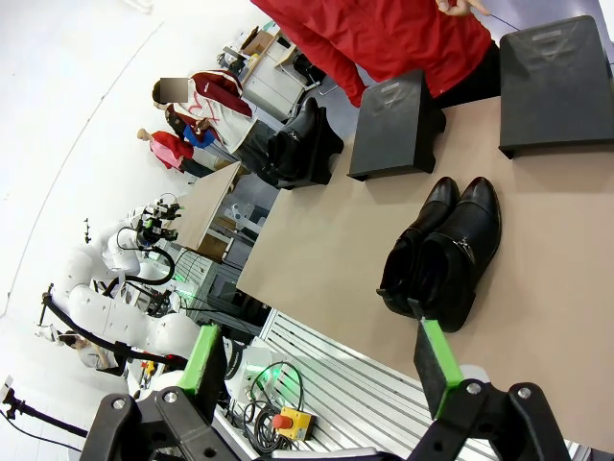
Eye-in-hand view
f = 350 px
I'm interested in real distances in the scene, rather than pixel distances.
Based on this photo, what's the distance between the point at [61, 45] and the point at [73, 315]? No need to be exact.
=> 503 cm
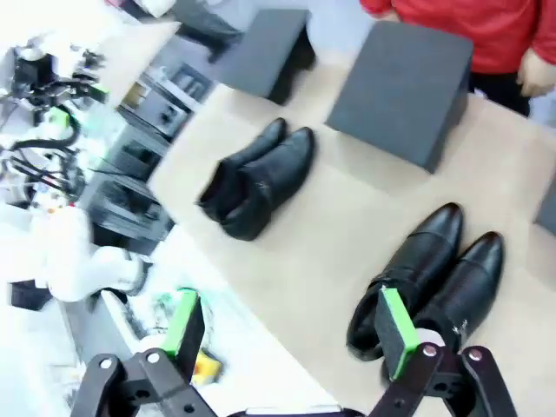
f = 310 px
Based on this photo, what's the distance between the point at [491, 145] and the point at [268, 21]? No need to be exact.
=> 60 cm
